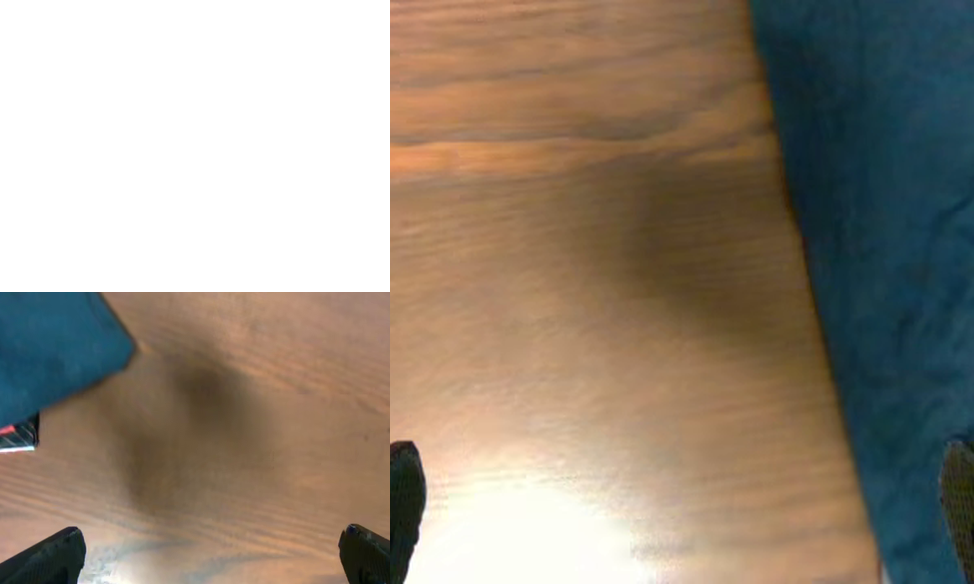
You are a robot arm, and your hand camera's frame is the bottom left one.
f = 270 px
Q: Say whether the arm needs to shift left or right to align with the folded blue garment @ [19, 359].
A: left
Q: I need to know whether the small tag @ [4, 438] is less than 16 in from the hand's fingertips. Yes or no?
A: yes
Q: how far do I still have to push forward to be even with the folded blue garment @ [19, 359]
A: ~13.1 cm
